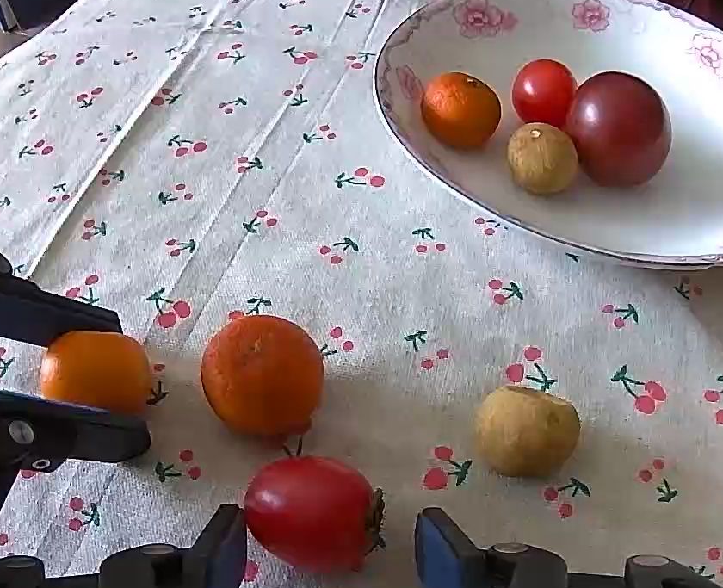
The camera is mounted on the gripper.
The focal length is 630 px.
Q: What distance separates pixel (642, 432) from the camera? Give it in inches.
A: 6.7 in.
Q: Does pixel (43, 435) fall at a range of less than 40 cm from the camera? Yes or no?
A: Yes.
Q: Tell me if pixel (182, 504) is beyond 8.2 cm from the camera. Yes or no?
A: Yes.
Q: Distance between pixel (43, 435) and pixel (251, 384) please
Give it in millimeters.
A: 55 mm.
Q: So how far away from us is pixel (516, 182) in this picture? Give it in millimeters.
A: 217 mm.
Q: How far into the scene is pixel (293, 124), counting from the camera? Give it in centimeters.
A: 26.2 cm.
